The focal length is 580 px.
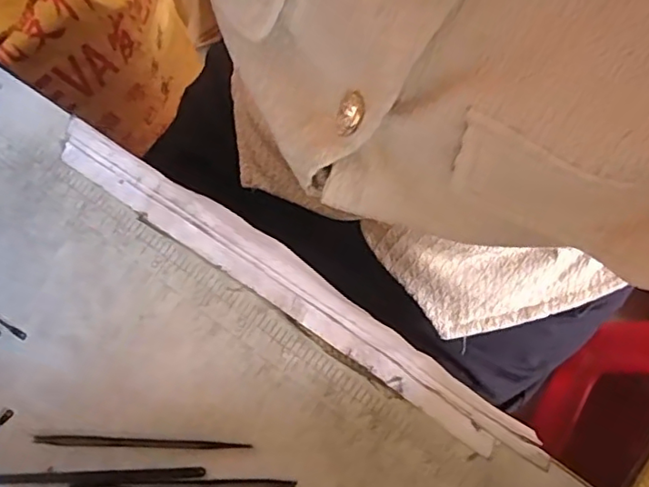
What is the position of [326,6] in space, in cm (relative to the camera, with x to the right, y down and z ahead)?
(0.1, -8.8, 22.9)

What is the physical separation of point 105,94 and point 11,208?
1.315ft

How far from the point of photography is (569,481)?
23.9cm

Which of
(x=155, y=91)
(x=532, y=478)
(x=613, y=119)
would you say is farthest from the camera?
(x=155, y=91)

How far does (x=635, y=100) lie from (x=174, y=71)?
68.1 centimetres

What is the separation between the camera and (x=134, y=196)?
283 millimetres

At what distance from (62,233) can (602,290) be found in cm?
31.4

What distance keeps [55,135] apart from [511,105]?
218 millimetres

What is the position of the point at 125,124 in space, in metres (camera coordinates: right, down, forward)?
(-0.237, -0.140, 0.702)

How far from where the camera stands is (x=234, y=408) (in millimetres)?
253

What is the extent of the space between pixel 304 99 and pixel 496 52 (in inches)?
3.56

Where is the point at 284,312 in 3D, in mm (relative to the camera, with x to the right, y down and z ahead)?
(-19, 32, 263)

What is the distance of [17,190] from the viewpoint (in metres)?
0.286

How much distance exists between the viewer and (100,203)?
283 mm

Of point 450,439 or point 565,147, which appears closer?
point 565,147

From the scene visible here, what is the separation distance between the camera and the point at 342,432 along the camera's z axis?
0.817 feet

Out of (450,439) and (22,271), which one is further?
(22,271)

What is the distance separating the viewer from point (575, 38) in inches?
7.34

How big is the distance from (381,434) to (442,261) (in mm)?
137

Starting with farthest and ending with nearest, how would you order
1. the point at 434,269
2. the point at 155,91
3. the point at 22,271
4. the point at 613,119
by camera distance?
the point at 155,91 → the point at 434,269 → the point at 22,271 → the point at 613,119

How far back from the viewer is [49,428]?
0.832 ft

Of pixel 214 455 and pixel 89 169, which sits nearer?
pixel 214 455

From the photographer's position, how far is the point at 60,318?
0.881 feet
